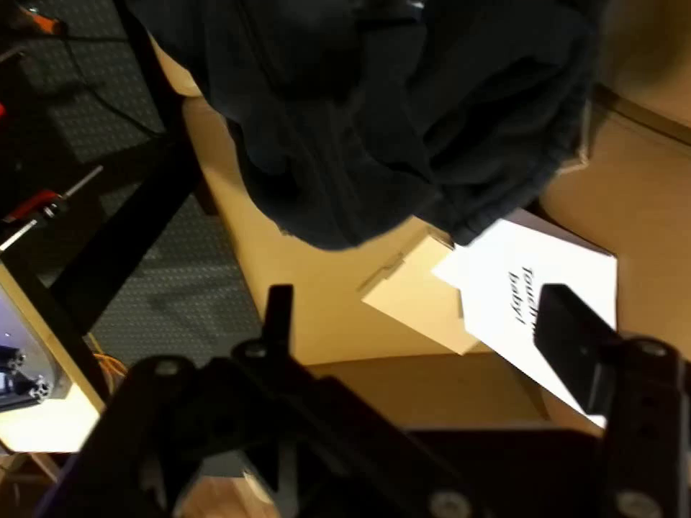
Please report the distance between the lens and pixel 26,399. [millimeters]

708

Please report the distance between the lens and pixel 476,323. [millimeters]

847

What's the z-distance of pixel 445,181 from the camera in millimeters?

479

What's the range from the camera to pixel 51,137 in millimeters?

1348

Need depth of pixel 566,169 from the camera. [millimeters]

555

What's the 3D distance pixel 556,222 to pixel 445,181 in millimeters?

225

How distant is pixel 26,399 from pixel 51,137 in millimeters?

883

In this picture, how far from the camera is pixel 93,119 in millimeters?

1300

